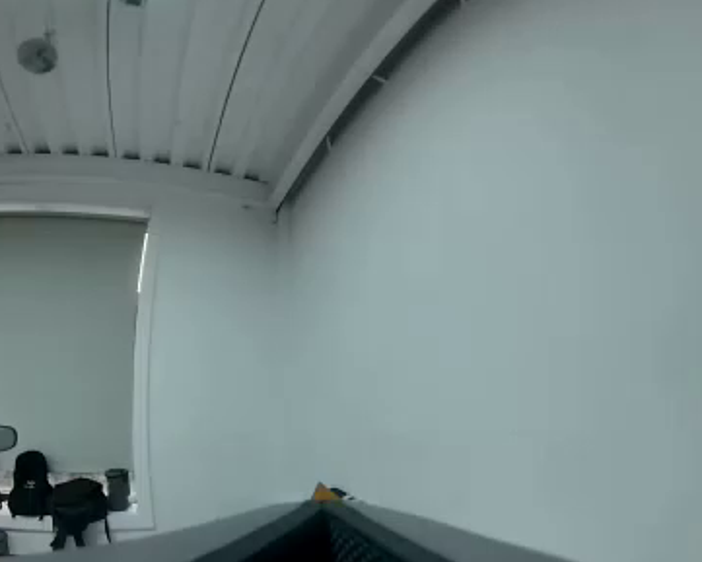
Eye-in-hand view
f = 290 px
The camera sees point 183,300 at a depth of 181.8 centimetres.
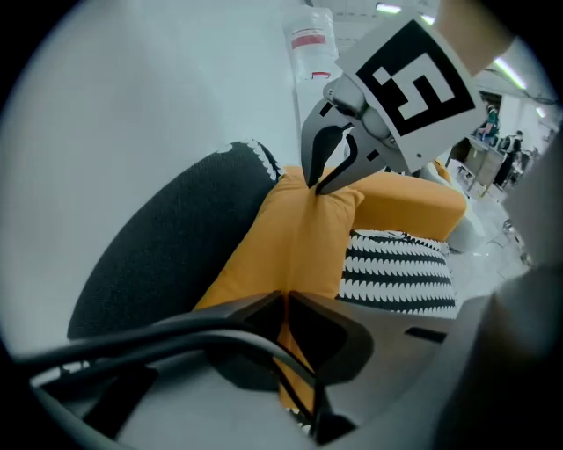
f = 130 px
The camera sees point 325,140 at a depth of 14.4 centimetres.
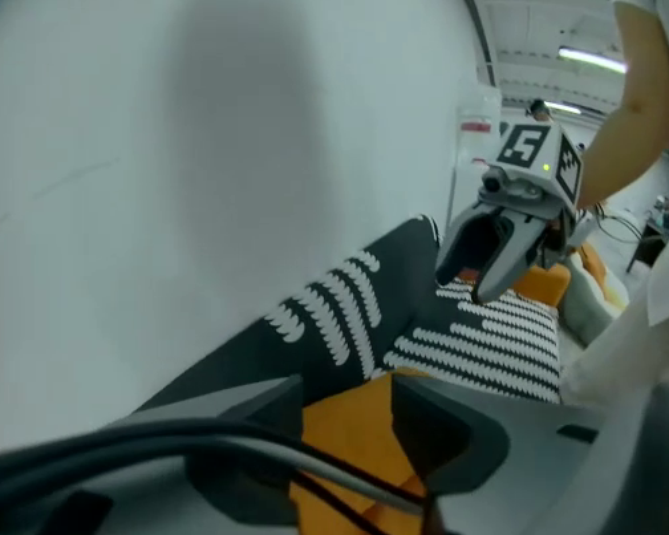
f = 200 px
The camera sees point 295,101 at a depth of 28.7 centimetres.
